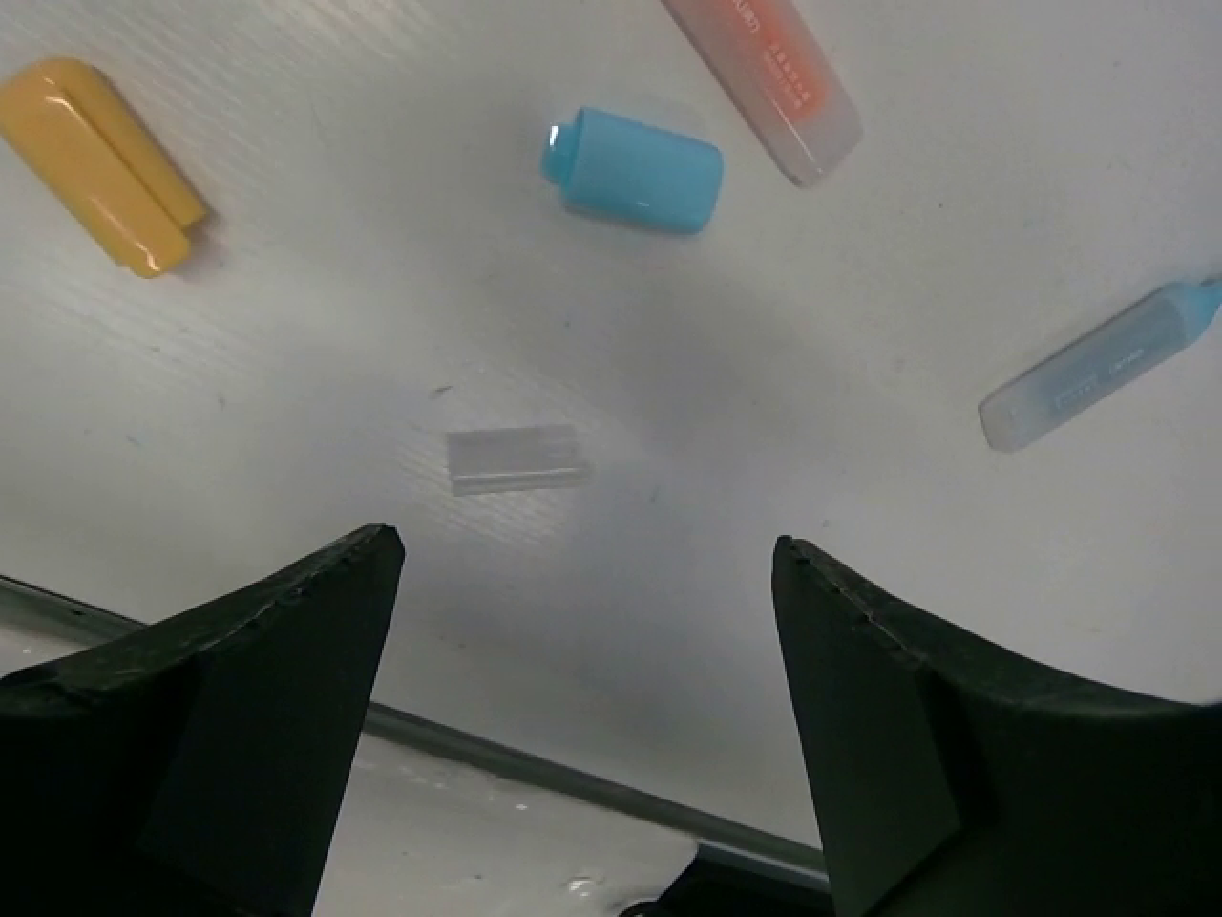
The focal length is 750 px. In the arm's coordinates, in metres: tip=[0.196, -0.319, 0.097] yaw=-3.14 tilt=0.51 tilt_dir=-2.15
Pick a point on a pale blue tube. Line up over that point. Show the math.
Pale blue tube: pixel (1169, 319)
Where the gripper would land: (507, 399)
Offset right in the picture ≈ 0.231 m
Offset up in the picture ≈ 0.013 m
Picture right, in the arm's axes = (cos(yaw), sin(yaw)) = (cos(-3.14), sin(-3.14)) = (-1.000, -0.002)
Picture up, in the arm's axes = (-sin(yaw), cos(yaw)) = (0.002, -1.000)
Move = offset right × picture right + offset up × picture up = 0.231 × (-1.000, -0.002) + 0.013 × (0.002, -1.000) = (-0.231, -0.013) m
New position = tip + move = (0.196, -0.319) + (-0.231, -0.013) = (-0.035, -0.332) m
Distance to move = √((-0.231)² + (-0.013)²) = 0.231 m
Already lined up (within 0.02 m)? 0.231 ≥ 0.02, so no
